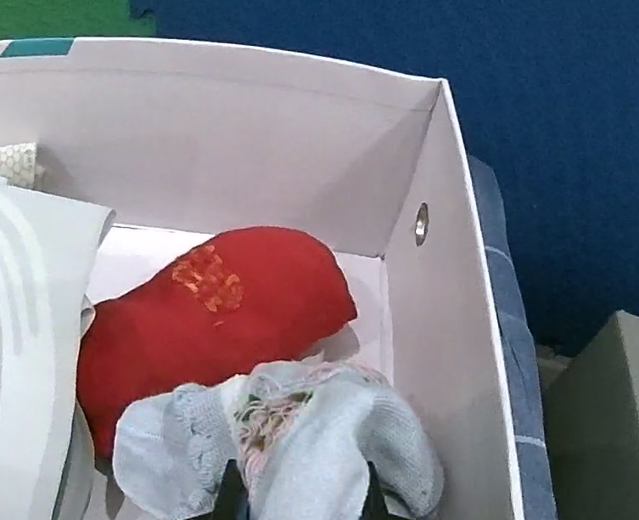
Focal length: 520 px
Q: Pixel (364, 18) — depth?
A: 35.2 centimeters
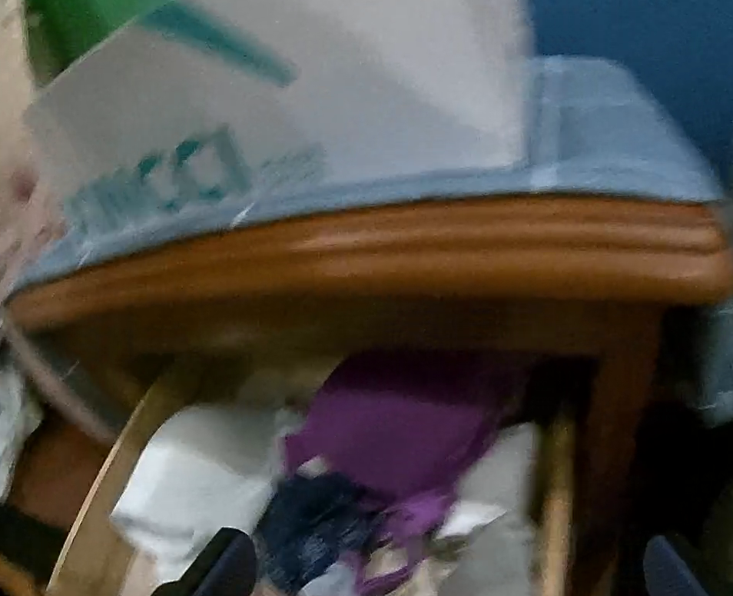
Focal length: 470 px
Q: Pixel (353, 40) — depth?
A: 16.5 centimeters
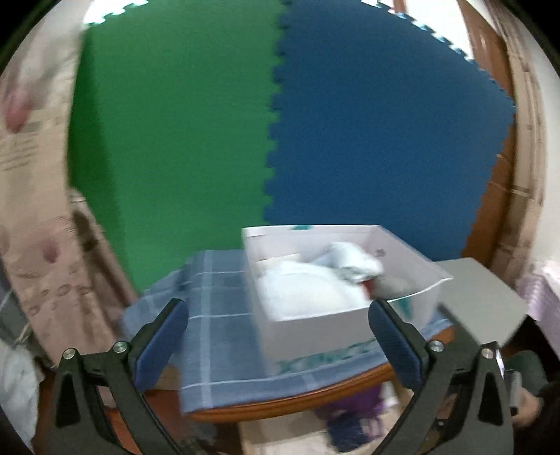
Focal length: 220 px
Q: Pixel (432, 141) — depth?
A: 52.9 centimeters
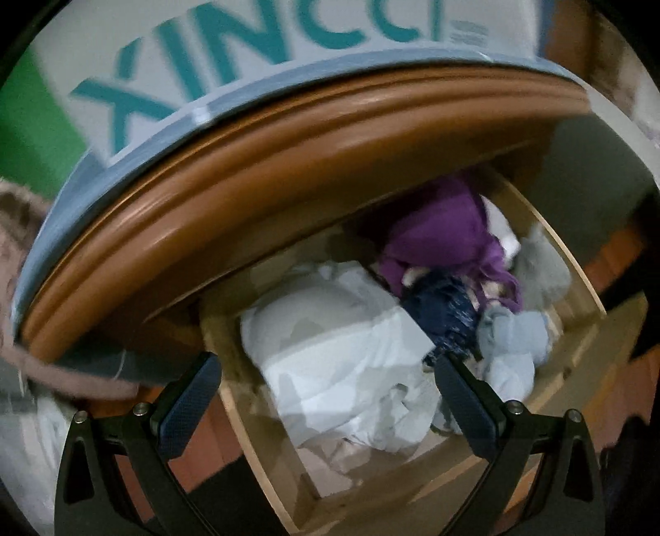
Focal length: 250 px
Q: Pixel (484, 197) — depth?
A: 29.0 centimeters
